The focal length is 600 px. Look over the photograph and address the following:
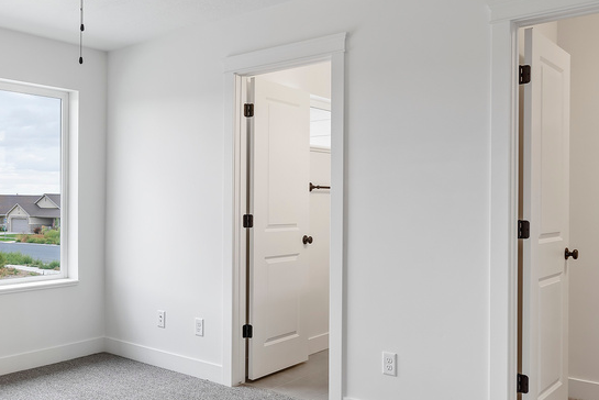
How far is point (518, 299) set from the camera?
315cm

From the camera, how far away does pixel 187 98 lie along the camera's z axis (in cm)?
422

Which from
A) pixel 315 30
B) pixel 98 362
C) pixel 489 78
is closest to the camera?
pixel 489 78

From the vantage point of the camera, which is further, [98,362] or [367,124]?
[98,362]

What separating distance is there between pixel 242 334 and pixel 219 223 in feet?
2.53

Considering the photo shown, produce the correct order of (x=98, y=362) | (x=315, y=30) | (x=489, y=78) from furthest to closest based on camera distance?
(x=98, y=362) > (x=315, y=30) > (x=489, y=78)

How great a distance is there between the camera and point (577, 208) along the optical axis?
164 inches

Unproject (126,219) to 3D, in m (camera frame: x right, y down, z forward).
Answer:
(-1.38, 0.15, 4.59)

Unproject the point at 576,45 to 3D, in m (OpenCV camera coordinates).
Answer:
(1.74, -0.99, 4.16)

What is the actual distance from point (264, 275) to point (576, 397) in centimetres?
210

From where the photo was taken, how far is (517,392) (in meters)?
3.08

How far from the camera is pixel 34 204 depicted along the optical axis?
4.33 m

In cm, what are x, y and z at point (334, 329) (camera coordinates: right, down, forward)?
(19, 74, 349)

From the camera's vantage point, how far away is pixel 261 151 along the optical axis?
4144mm

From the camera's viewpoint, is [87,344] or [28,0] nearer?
[28,0]

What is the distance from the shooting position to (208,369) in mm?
4077

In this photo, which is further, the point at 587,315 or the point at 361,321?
the point at 587,315

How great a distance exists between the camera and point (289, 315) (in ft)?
14.6

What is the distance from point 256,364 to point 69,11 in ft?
8.72

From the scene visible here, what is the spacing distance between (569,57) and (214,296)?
2690mm

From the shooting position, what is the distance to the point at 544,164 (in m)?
3.24

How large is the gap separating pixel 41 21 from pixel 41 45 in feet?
1.45

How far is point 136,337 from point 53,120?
184 centimetres
